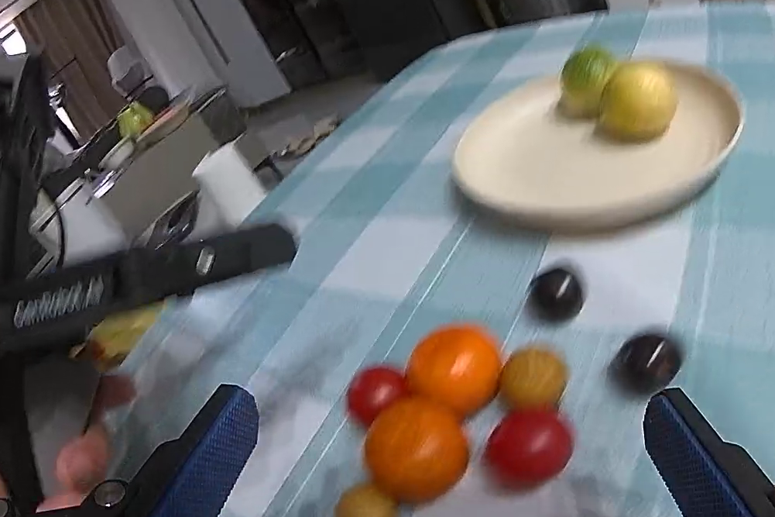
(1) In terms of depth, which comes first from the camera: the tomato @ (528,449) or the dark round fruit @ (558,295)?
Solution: the tomato
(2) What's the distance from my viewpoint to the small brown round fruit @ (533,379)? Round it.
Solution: 17 cm
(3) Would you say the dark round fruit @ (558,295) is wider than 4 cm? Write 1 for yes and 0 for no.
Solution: 0
